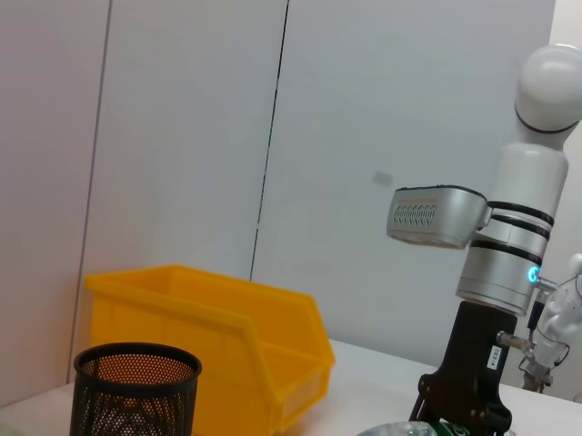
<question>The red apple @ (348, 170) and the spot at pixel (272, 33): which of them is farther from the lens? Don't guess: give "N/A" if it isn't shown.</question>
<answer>N/A</answer>
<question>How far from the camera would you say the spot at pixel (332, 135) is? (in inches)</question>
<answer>35.0 inches.</answer>
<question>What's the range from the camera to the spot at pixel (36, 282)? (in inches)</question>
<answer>20.3 inches.</answer>
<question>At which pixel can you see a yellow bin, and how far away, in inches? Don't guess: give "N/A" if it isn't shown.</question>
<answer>(219, 335), 18.4 inches</answer>
